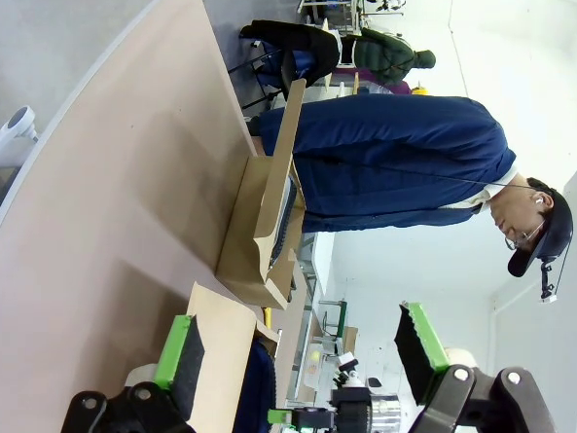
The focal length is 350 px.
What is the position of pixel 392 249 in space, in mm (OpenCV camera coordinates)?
(1062, 332, 3484)

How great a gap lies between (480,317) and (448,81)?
260.2 cm

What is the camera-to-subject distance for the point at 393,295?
12.645ft

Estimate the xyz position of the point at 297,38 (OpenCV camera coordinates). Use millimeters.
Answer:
(59, -1119, 2029)

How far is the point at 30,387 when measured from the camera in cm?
21.0

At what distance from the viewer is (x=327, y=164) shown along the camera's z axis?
0.88m

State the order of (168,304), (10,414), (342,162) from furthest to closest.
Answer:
(342,162) → (168,304) → (10,414)

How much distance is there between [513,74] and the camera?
287.6cm

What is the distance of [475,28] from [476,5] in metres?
0.27

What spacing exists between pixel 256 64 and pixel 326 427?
2470 mm

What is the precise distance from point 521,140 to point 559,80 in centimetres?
89.6

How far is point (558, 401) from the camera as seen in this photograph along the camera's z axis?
1.90 meters

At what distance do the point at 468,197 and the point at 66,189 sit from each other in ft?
2.84

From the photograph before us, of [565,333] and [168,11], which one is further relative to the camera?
[565,333]

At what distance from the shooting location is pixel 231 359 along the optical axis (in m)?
0.42

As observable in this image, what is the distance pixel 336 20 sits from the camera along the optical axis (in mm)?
3174

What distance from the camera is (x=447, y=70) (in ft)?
10.37

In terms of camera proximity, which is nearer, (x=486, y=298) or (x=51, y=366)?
(x=51, y=366)

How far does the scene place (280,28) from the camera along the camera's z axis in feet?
6.73

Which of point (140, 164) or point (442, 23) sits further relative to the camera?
point (442, 23)

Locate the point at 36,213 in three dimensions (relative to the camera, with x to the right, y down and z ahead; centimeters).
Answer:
(-19.6, -0.4, 22.6)

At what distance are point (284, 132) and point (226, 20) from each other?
73.96 inches

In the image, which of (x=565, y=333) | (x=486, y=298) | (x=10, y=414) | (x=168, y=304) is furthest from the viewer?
(x=486, y=298)
